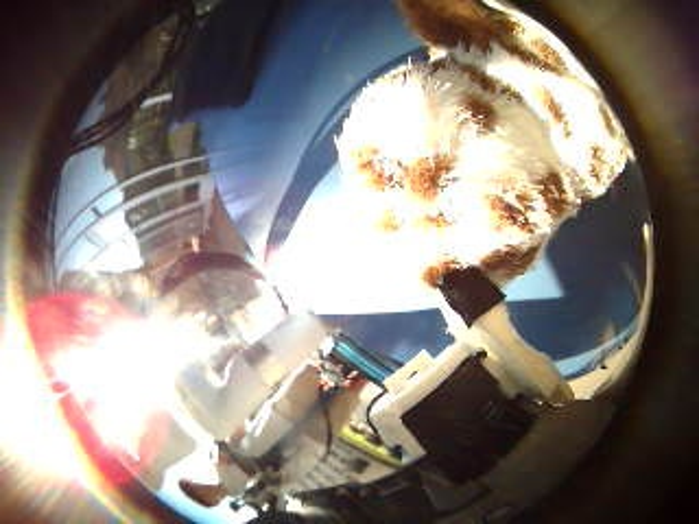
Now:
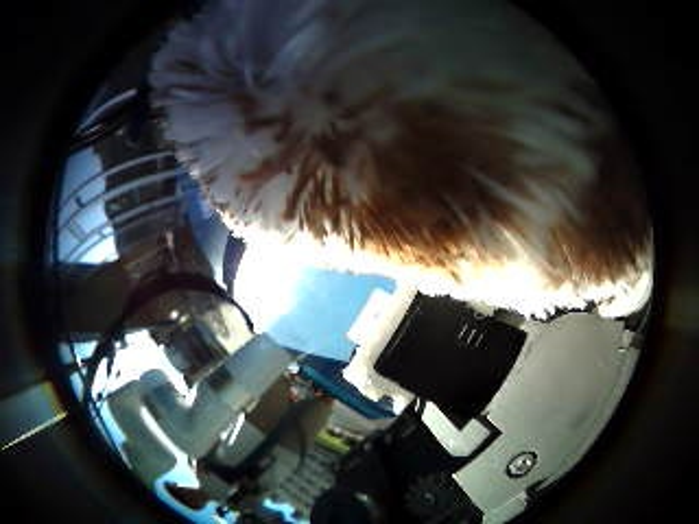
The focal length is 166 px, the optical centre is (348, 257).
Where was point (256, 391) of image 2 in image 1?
[292, 366]
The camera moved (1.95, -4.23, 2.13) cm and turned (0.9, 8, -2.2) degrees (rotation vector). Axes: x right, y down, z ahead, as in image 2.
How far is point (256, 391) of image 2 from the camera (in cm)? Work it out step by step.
Same point in image 1: (292, 366)
Lens distortion: too large to triangulate
Estimated depth: about 21.6 cm
